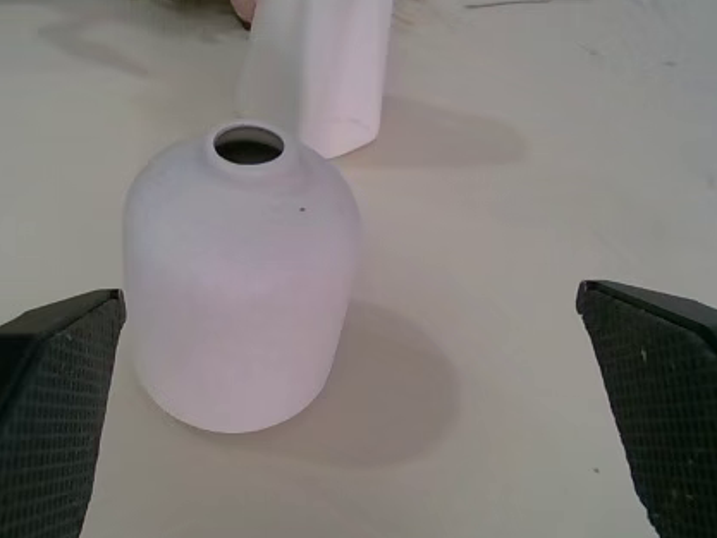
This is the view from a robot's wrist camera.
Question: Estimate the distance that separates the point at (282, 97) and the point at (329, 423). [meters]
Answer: About 0.159 meters.

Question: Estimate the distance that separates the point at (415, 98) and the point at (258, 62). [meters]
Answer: About 0.107 meters.

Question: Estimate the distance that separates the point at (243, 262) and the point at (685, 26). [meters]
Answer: About 0.473 meters.

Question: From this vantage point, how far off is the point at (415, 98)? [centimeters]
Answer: About 39.0 centimeters.

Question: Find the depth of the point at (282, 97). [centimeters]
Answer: About 31.8 centimeters.

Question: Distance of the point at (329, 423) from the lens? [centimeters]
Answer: About 24.1 centimeters.

